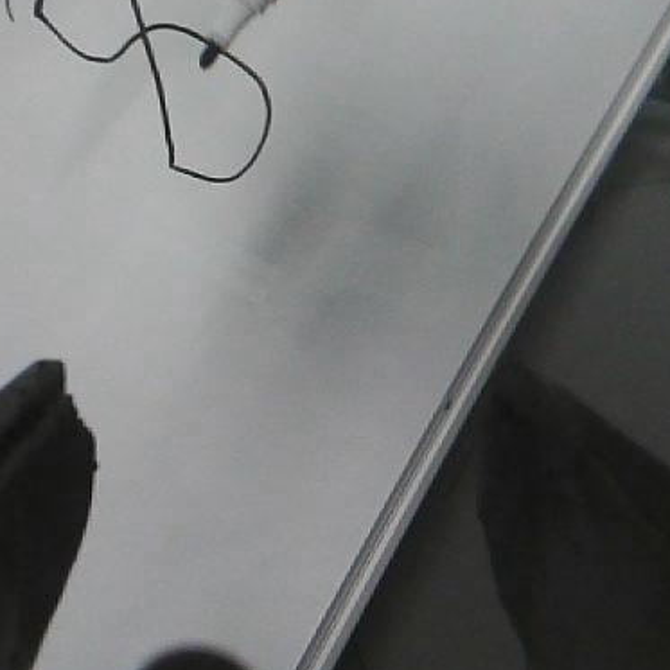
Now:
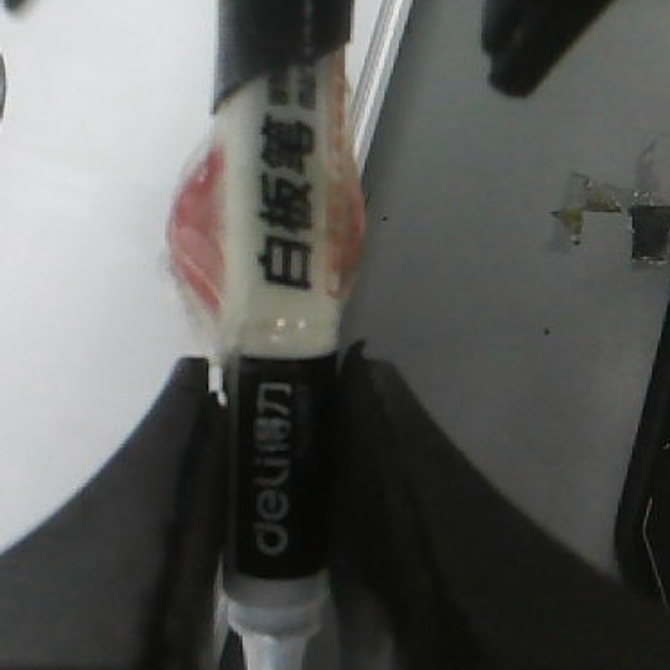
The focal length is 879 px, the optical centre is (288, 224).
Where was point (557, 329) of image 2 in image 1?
out of view
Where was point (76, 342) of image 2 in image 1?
[264, 355]
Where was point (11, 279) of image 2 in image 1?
[230, 285]
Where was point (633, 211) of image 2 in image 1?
out of view
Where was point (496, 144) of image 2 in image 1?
[662, 340]
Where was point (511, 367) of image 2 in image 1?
hidden
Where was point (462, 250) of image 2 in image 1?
hidden
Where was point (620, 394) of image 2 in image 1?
out of view
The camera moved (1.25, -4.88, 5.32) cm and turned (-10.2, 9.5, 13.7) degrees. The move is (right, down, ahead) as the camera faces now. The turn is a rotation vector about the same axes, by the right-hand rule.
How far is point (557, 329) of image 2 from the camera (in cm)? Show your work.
In image 1: out of view, so can't triangulate
Estimated depth ≈ 104.8 cm
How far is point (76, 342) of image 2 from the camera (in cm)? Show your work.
In image 1: (264, 355)
Lens distortion: small
With the camera's turn undone = (264, 355) rotated by (10.2, -9.5, -13.7) degrees = (132, 219)
Shift in y = 219 − 342 = -123 px
Pixels from centre = 219 − 224 = -5 px
Depth = (focal length × move down − pixels from centre × move ahead) / shift = (879 × (-4.88) − (-5) × 5.32) / (-123) = (-4289.52 − (-26.6)) / (-123) = -4262.92 / (-123) = 34.7 cm
